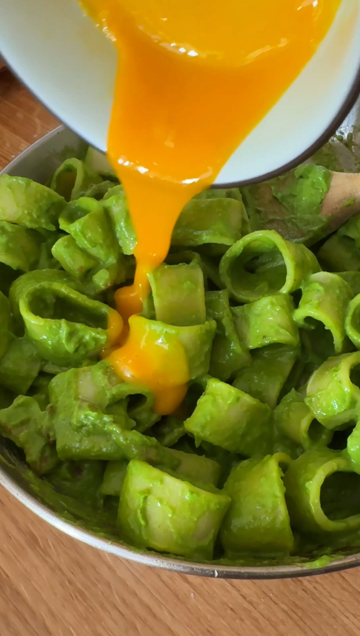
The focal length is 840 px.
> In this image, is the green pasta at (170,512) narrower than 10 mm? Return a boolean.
false
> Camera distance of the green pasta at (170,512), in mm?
Around 282 mm.
